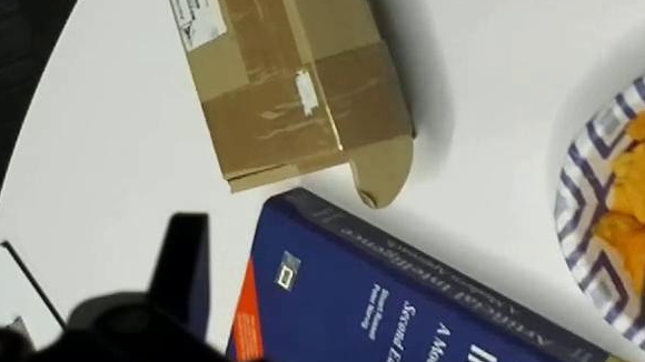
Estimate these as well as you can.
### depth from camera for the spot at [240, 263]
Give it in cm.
60

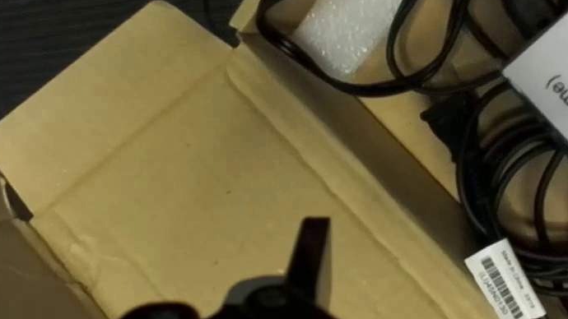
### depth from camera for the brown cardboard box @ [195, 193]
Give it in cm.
28

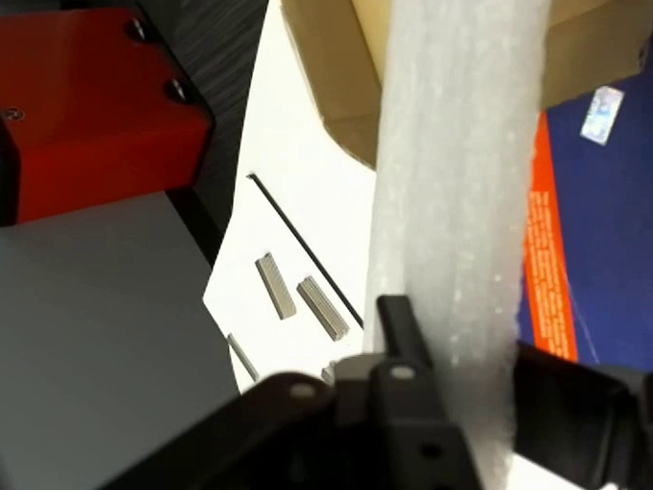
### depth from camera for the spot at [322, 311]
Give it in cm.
60

